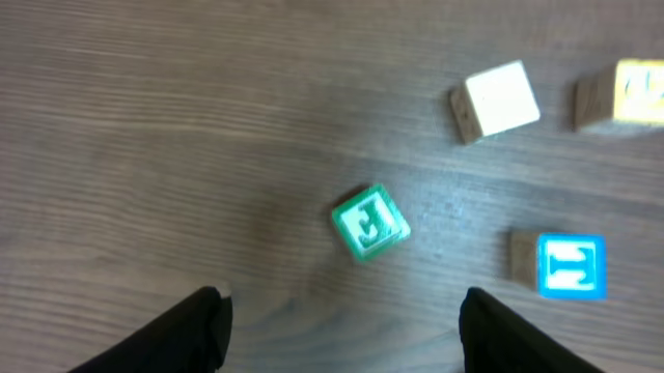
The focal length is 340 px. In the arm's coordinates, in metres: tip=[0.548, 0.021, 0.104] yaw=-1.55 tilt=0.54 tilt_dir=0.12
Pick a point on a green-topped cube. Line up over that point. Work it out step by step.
Green-topped cube: at (371, 226)
Spot straight below the gripper: (341, 259)
Error right in the picture ≈ 0.015 m
Error up in the picture ≈ 0.021 m
Picture right, in the arm's axes = (cos(yaw), sin(yaw)) = (cos(-1.55), sin(-1.55)) = (0.021, -1.000)
Picture up, in the arm's axes = (-sin(yaw), cos(yaw)) = (1.000, 0.021)
Move = error right × picture right + error up × picture up = 0.015 × (0.021, -1.000) + 0.021 × (1.000, 0.021) = (0.021, -0.015) m
Goal = tip + move = (0.548, 0.021) + (0.021, -0.015) = (0.569, 0.006) m
Distance to move = √(0.021² + (-0.015)²) = 0.026 m
Lined up before moving (within 0.02 m)? 0.026 ≥ 0.02, so no
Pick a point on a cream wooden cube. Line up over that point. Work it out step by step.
Cream wooden cube: at (494, 104)
Spot straight below the gripper: (341, 259)
Error right in the picture ≈ 0.077 m
Error up in the picture ≈ 0.082 m
Picture right, in the arm's axes = (cos(yaw), sin(yaw)) = (cos(-1.55), sin(-1.55)) = (0.021, -1.000)
Picture up, in the arm's axes = (-sin(yaw), cos(yaw)) = (1.000, 0.021)
Move = error right × picture right + error up × picture up = 0.077 × (0.021, -1.000) + 0.082 × (1.000, 0.021) = (0.084, -0.075) m
Goal = tip + move = (0.548, 0.021) + (0.084, -0.075) = (0.632, -0.054) m
Distance to move = √(0.084² + (-0.075)²) = 0.113 m
Lined up before moving (within 0.02 m)? 0.113 ≥ 0.02, so no
